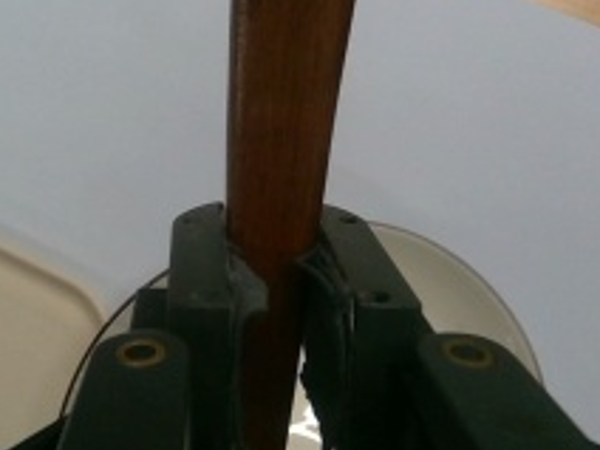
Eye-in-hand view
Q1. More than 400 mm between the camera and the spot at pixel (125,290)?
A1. No.

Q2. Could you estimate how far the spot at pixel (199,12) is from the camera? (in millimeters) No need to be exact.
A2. 315 mm.

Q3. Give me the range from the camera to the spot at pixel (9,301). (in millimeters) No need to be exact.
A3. 249 mm.

